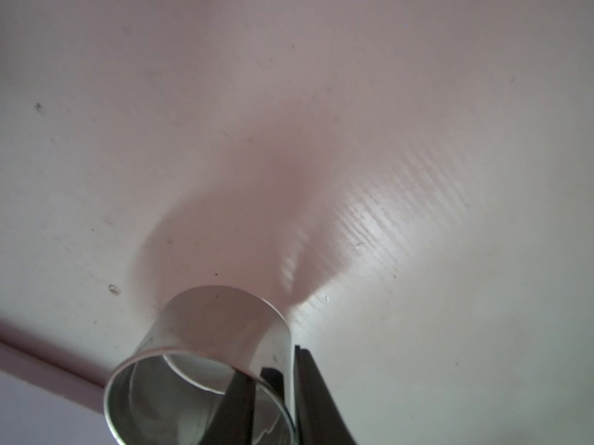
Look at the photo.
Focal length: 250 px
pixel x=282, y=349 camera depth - 98 mm
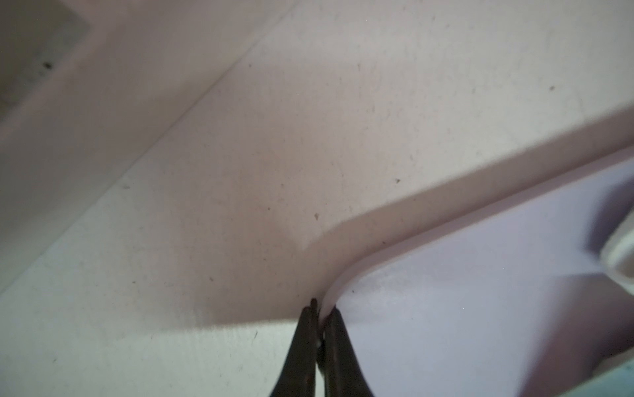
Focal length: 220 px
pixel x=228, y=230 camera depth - 88 mm
